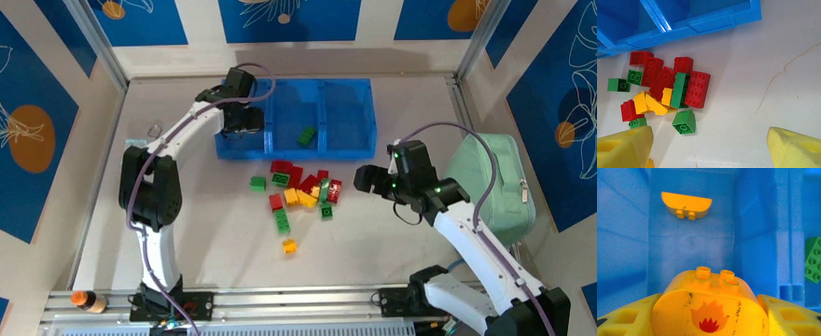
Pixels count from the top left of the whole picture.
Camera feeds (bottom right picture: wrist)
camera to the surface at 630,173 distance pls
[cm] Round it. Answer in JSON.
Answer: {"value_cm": 14}
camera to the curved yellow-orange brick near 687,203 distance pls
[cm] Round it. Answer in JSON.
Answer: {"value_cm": 17}
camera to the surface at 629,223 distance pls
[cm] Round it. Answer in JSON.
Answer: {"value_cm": 14}
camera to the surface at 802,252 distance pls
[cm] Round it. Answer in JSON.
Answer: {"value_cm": 10}
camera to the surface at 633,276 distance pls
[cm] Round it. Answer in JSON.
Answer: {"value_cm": 15}
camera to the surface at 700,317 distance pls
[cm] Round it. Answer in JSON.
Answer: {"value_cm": 7}
